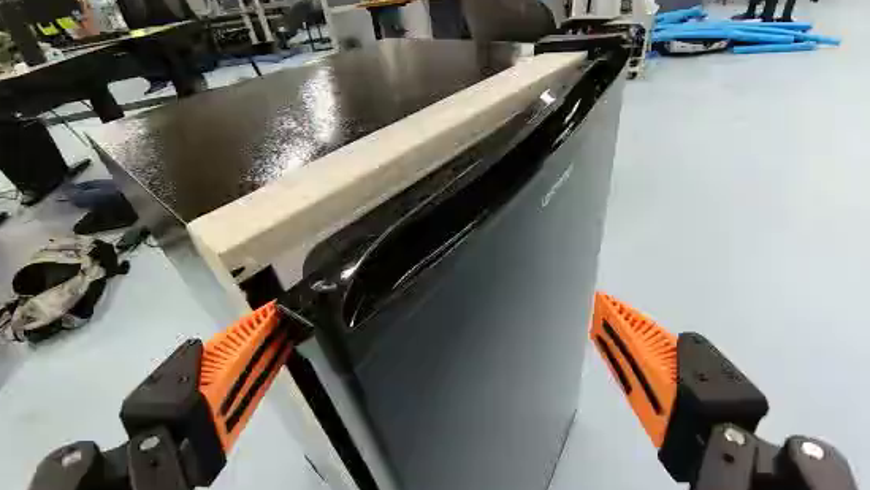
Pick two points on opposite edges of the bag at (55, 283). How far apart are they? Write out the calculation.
Real span ≈ 28.7 cm
Edges: (32, 259), (89, 317)
Apparent span = √((89 - 32)² + (317 - 259)²) = 81 px
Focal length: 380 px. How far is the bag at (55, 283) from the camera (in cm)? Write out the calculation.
Depth = focal length × real span / apparent span = 380 × 28.7 / 81 = 134.6 cm
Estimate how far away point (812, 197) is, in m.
1.430
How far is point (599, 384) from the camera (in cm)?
92.6
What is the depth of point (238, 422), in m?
0.134
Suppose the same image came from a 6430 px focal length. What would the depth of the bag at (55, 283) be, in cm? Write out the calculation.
Depth = focal length × real span / apparent span = 6430 × 28.7 / 81 = 2278.3 cm
